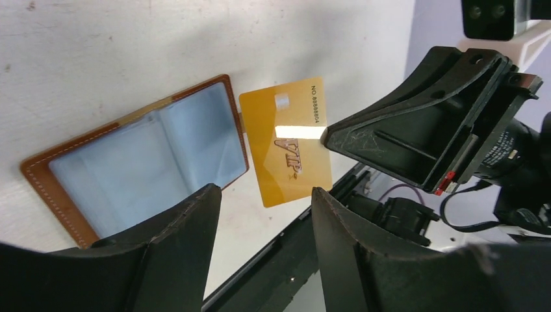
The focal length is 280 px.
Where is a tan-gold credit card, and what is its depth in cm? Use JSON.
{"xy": [282, 108], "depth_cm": 18.0}
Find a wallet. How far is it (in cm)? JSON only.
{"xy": [108, 179], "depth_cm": 19.0}
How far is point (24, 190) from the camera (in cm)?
16.2
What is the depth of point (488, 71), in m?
0.179
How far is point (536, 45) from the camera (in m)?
0.193
